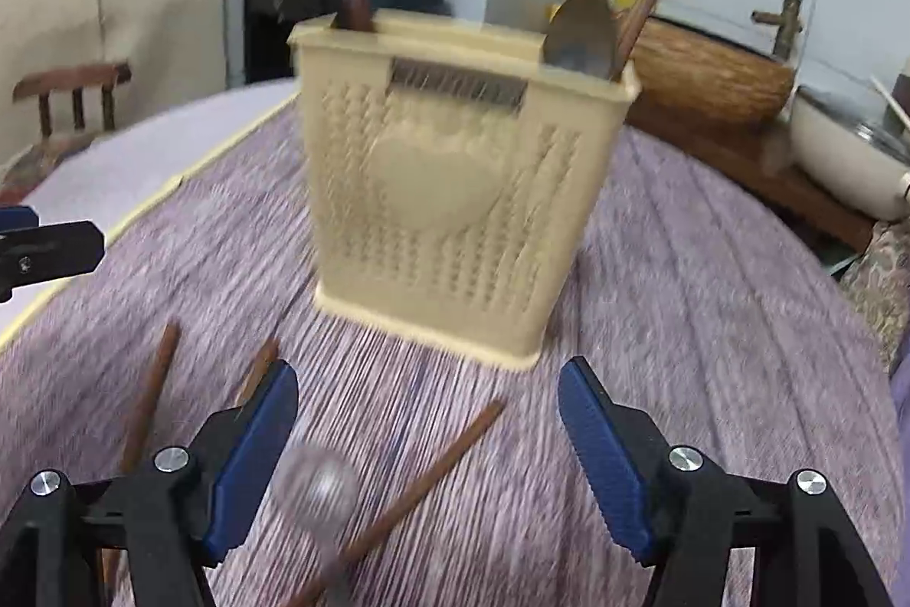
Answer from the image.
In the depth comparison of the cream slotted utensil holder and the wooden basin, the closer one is the cream slotted utensil holder.
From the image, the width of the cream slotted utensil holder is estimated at 13.2 centimeters.
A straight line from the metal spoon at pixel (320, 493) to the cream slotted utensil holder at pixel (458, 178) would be 14.5 centimeters long.
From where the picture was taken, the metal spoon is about 17.6 centimeters away.
